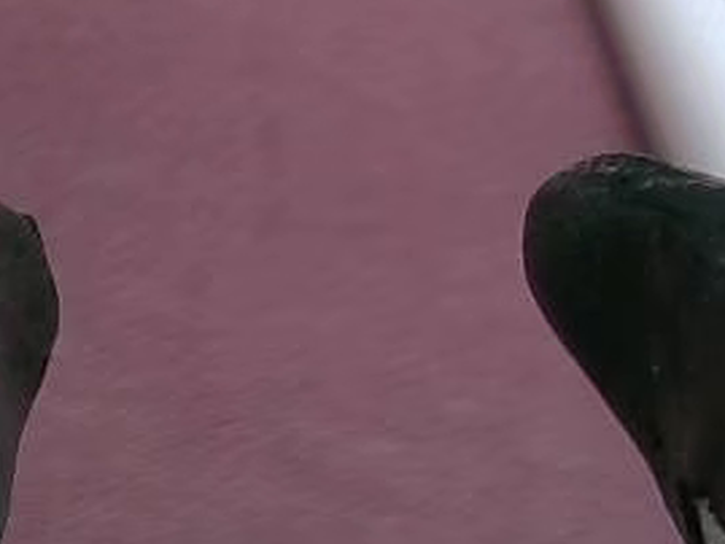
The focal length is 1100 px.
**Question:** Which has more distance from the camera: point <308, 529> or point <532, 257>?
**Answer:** point <308, 529>

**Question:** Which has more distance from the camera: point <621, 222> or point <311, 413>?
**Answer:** point <311, 413>

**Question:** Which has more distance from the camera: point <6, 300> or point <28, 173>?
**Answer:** point <28, 173>

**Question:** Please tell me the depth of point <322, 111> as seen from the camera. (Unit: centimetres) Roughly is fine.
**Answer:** 26 cm

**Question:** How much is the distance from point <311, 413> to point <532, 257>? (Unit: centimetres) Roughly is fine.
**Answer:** 10 cm

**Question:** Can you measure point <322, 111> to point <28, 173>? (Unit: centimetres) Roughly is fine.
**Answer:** 7 cm

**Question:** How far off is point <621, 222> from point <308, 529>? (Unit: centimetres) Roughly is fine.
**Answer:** 11 cm

